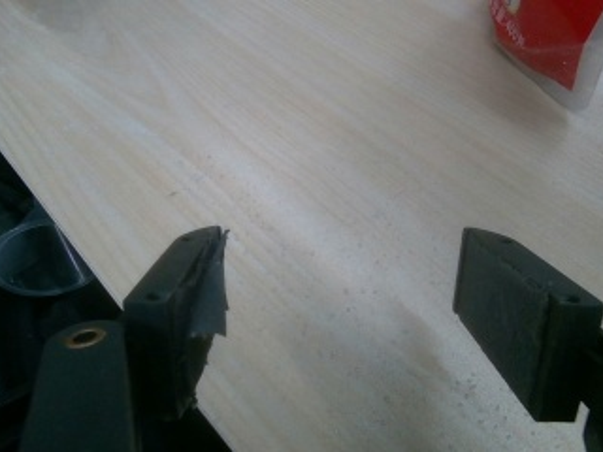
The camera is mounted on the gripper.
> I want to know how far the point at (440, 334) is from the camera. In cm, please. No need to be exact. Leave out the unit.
13
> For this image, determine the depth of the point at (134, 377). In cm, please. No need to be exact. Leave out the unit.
6
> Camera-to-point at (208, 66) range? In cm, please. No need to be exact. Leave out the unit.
19
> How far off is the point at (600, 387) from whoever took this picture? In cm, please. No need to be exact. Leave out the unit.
6
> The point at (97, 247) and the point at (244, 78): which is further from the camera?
point at (244, 78)
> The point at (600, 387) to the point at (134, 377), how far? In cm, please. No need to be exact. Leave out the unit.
7
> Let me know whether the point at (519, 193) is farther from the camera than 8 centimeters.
Yes
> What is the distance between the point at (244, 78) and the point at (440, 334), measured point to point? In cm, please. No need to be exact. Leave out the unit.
14
